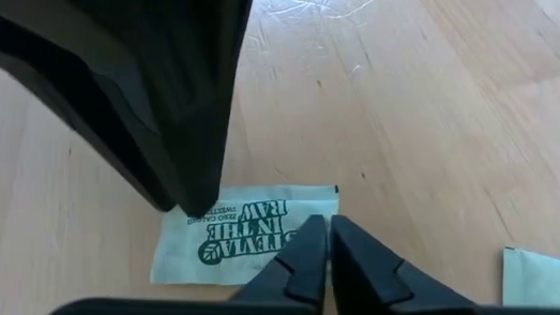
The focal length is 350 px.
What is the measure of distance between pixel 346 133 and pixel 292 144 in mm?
17

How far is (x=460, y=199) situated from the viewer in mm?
97

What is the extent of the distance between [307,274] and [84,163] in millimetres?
86

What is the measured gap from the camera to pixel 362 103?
0.384 feet

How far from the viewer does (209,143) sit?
0.317 ft

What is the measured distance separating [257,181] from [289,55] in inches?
2.17

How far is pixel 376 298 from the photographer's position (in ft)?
0.20

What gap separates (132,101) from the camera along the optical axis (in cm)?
7.6

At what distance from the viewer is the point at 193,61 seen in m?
0.08

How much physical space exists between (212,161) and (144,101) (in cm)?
3.1

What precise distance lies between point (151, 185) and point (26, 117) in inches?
2.55

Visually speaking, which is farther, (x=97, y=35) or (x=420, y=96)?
(x=420, y=96)

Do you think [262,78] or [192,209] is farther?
[262,78]

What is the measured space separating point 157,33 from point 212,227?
5.5cm

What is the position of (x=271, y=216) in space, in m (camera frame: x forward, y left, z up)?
(0.101, 0.003, -0.018)

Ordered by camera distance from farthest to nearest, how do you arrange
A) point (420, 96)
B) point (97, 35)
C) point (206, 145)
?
point (420, 96), point (206, 145), point (97, 35)

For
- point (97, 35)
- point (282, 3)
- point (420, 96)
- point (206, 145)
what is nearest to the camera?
point (97, 35)

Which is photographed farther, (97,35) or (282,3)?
(282,3)

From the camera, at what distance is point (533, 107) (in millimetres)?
114

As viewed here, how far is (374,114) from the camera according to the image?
0.11 metres

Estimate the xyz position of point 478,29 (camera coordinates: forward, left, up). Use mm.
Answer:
(134, -76, 49)

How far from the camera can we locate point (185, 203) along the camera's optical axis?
100 mm

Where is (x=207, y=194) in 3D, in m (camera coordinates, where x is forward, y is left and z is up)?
(0.102, 0.021, -0.011)
